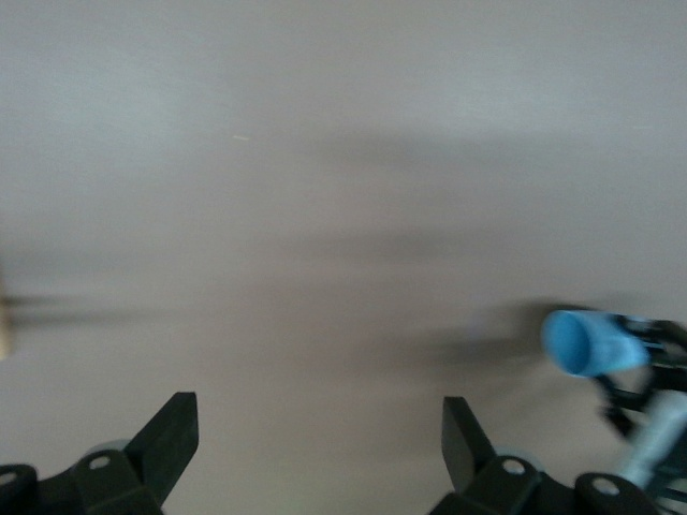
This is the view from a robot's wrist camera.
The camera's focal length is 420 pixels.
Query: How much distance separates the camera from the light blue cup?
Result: 48.6 centimeters.
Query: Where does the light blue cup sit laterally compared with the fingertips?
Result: Right: 28.8 centimeters.
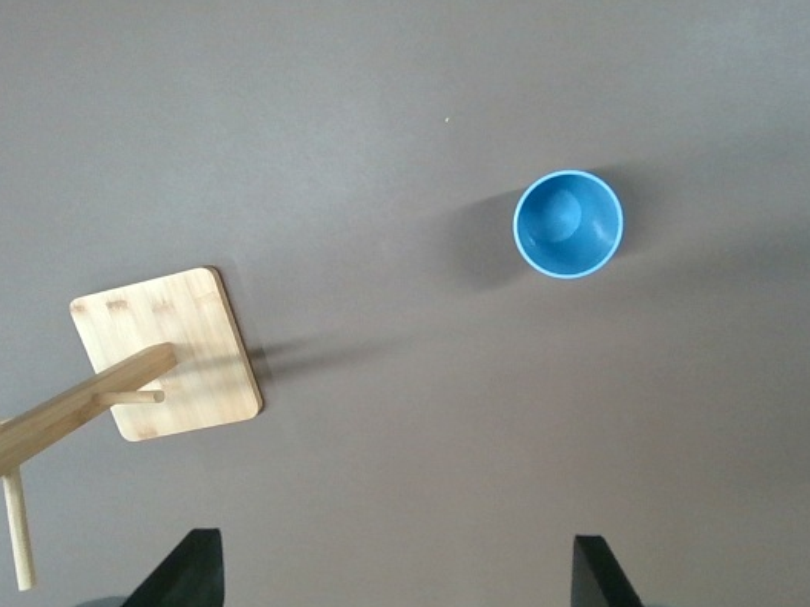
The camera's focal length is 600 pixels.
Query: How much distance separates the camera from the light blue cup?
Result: 52.9 centimeters.
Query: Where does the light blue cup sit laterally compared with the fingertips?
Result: Right: 12.9 centimeters.
